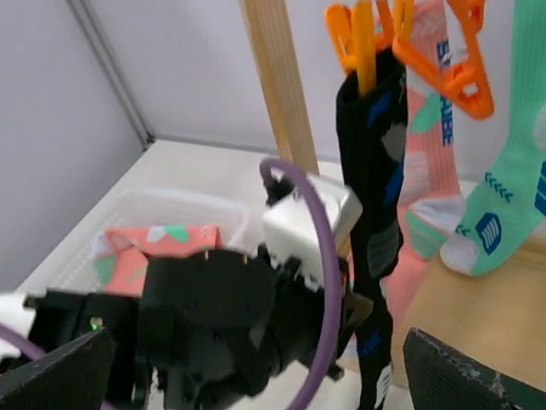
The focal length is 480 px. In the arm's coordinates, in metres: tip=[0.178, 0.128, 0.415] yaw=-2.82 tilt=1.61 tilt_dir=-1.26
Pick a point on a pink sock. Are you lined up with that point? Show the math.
Pink sock: pixel (431, 206)
Spot straight below the gripper: below the image
Error right in the image ≈ 0.124 m
Error up in the image ≈ 0.289 m
Image right, in the arm's axes = (cos(yaw), sin(yaw)) = (cos(-2.82), sin(-2.82)) = (-0.949, -0.316)
Image up, in the arm's axes = (-sin(yaw), cos(yaw)) = (0.316, -0.949)
Move = error right × image right + error up × image up = 0.124 × (-0.949, -0.316) + 0.289 × (0.316, -0.949) = (-0.026, -0.313) m
New position = tip + move = (0.178, 0.128) + (-0.026, -0.313) = (0.152, -0.185) m
Distance to move = √((-0.026)² + (-0.313)²) = 0.314 m
Lined up (within 0.02 m)? 0.314 ≥ 0.02, so no
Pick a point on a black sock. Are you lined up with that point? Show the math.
Black sock: pixel (371, 122)
Spot straight below the gripper: below the image
Error right in the image ≈ 0.061 m
Error up in the image ≈ 0.197 m
Image right, in the arm's axes = (cos(yaw), sin(yaw)) = (cos(-2.82), sin(-2.82)) = (-0.949, -0.316)
Image up, in the arm's axes = (-sin(yaw), cos(yaw)) = (0.316, -0.949)
Move = error right × image right + error up × image up = 0.061 × (-0.949, -0.316) + 0.197 × (0.316, -0.949) = (0.004, -0.206) m
New position = tip + move = (0.178, 0.128) + (0.004, -0.206) = (0.182, -0.078) m
Distance to move = √(0.004² + (-0.206)²) = 0.206 m
Lined up (within 0.02 m)? 0.206 ≥ 0.02, so no
